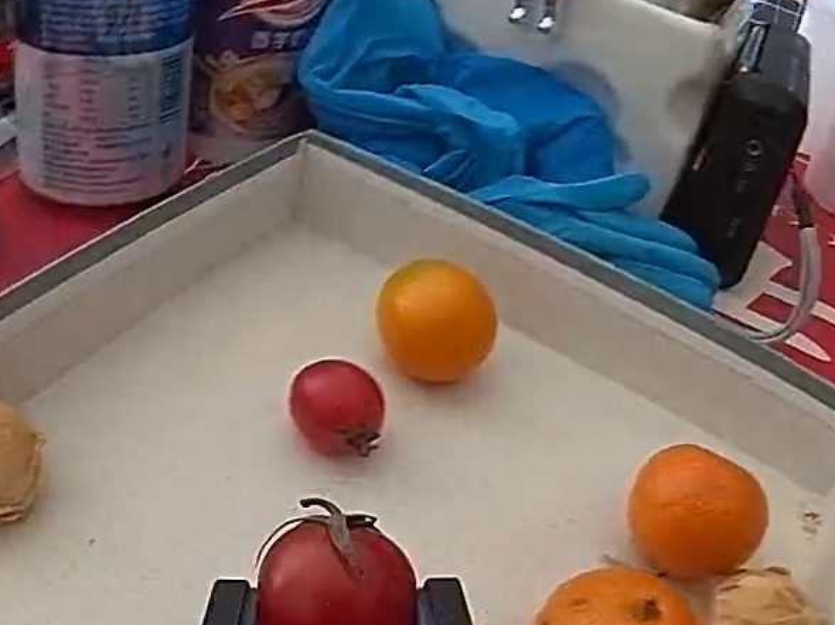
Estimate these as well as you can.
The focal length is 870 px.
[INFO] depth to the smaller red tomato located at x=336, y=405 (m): 0.209
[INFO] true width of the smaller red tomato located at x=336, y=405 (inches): 0.9
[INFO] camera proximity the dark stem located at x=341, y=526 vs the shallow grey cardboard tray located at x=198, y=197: dark stem
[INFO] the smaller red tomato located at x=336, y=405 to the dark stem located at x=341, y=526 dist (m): 0.093
